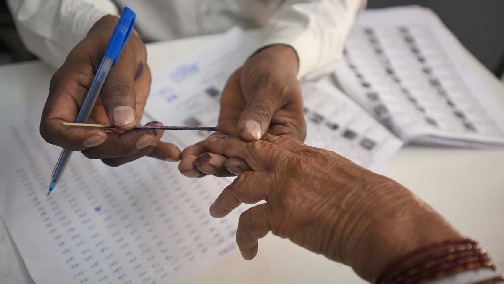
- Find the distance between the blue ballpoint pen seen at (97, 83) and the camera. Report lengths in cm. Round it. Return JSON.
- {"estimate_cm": 28}
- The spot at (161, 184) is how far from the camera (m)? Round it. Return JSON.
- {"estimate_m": 0.35}
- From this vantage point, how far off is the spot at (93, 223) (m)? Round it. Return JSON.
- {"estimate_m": 0.31}
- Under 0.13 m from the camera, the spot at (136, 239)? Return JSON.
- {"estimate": false}
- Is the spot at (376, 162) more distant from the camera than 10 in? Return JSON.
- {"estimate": true}
